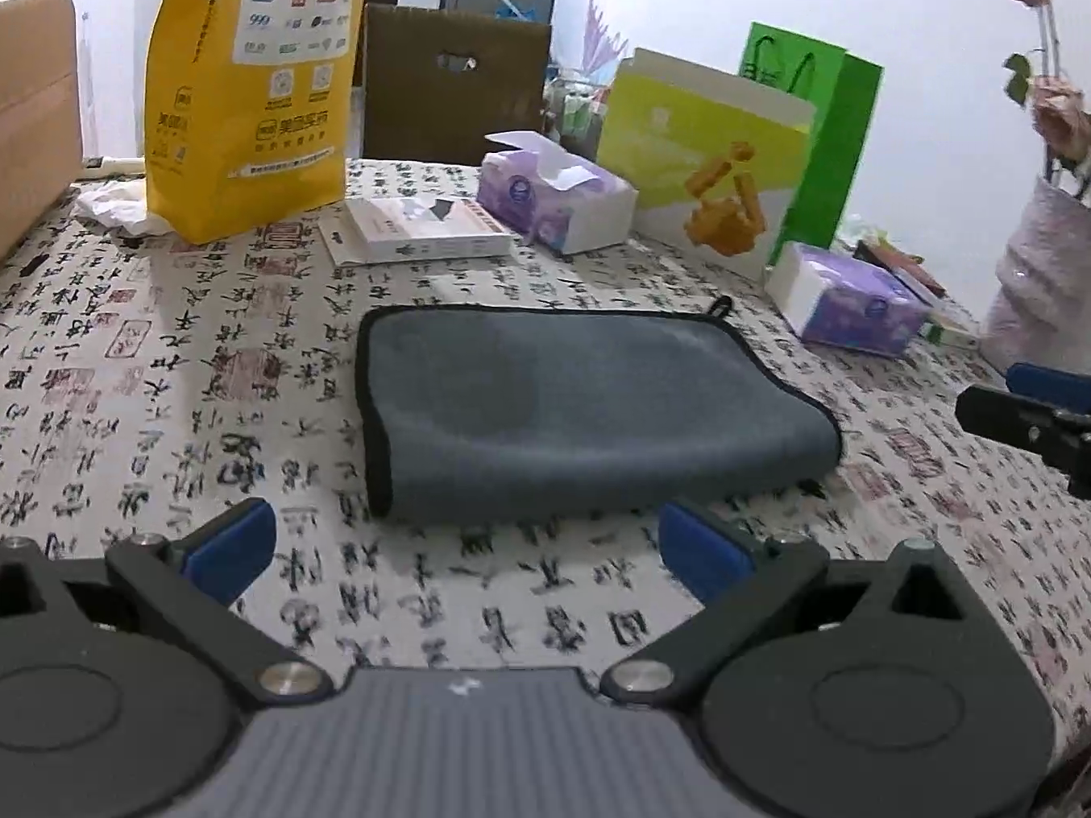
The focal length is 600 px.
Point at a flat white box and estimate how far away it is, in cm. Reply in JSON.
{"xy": [419, 229], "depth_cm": 50.4}
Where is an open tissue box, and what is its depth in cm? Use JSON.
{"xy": [553, 198], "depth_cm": 53.2}
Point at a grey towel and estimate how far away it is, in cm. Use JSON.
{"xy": [577, 406], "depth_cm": 35.0}
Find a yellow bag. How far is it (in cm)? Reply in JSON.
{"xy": [254, 60], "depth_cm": 40.6}
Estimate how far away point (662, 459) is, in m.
0.306
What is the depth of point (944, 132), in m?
0.701
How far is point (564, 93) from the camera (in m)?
1.921
